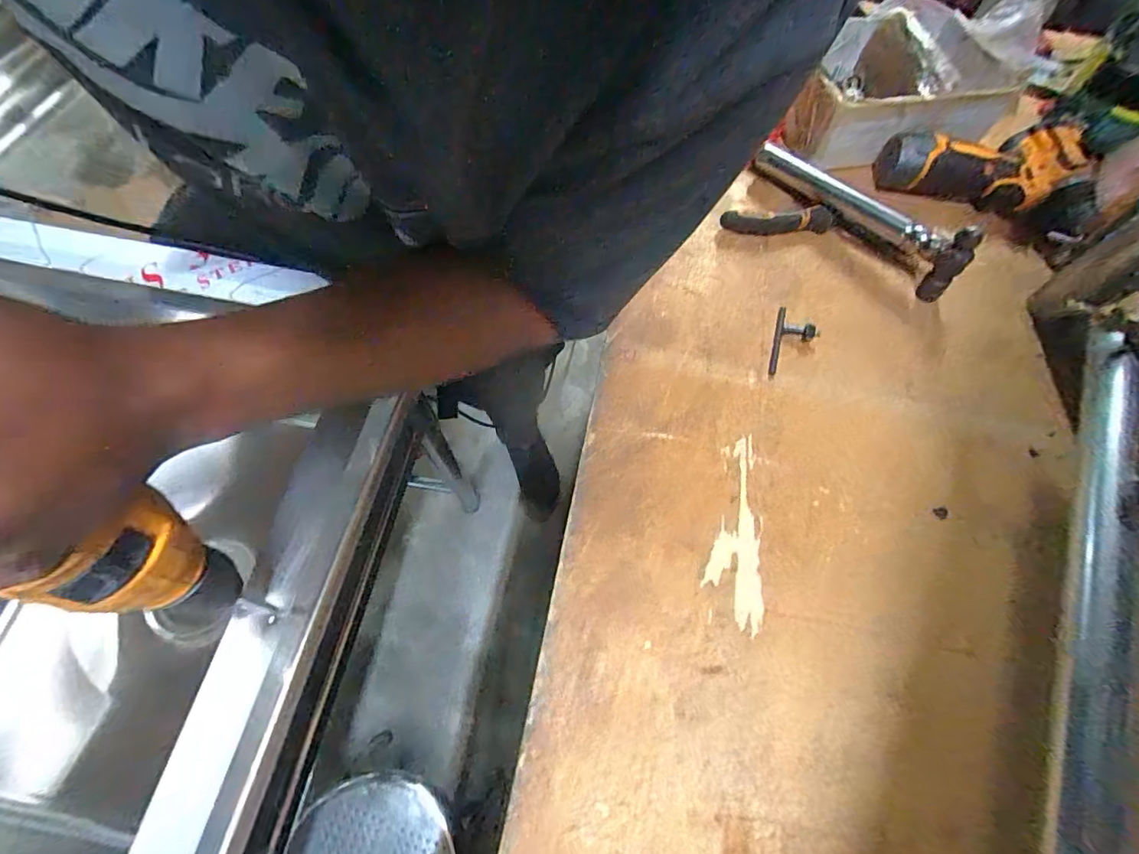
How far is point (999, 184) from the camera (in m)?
0.507
